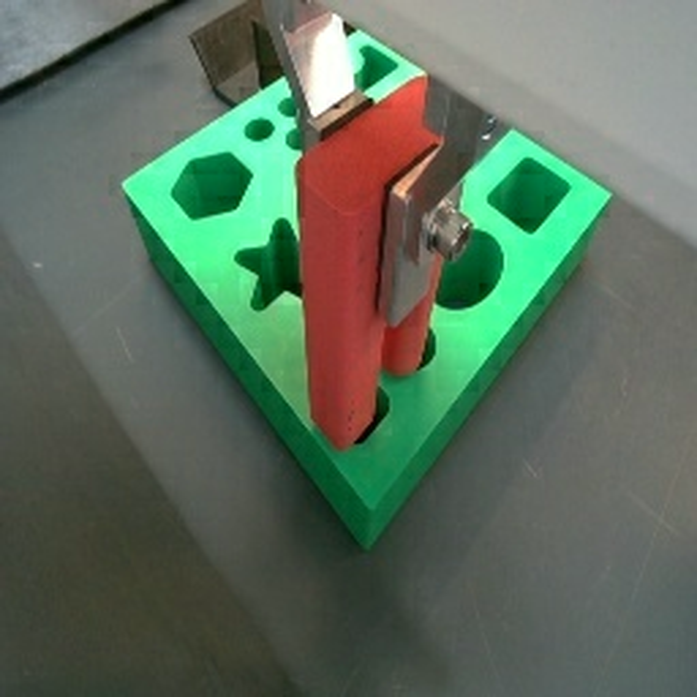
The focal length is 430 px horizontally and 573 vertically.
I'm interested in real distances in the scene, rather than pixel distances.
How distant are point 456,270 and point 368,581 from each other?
0.505ft

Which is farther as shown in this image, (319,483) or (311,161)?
(319,483)

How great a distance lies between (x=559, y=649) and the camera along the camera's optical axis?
20.4cm

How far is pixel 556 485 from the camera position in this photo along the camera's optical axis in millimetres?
240

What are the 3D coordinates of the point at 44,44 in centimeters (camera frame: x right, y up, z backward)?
(-29.6, 23.1, -42.4)

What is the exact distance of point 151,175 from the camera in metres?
0.283

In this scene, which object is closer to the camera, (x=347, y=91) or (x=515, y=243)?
(x=347, y=91)

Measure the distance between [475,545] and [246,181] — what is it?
0.226 meters

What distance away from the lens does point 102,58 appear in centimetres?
44.8

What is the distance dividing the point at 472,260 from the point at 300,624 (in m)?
0.189

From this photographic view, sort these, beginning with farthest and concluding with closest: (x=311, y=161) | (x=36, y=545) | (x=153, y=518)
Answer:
(x=153, y=518) > (x=36, y=545) > (x=311, y=161)

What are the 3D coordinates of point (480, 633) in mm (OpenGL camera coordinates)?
(69, -104, -207)

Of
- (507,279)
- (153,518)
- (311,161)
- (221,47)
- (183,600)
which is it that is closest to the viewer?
(311,161)

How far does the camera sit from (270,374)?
8.44 inches

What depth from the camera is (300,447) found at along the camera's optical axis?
224 millimetres

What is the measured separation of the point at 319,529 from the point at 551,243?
0.605 ft

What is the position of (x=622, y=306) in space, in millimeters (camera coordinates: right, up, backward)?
(199, 24, -298)

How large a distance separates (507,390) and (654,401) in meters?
0.092

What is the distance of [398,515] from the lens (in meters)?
0.233

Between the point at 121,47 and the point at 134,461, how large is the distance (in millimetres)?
388

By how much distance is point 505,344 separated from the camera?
23.4cm

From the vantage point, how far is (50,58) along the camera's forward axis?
0.426 metres

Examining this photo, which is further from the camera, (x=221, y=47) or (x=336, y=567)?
(x=221, y=47)
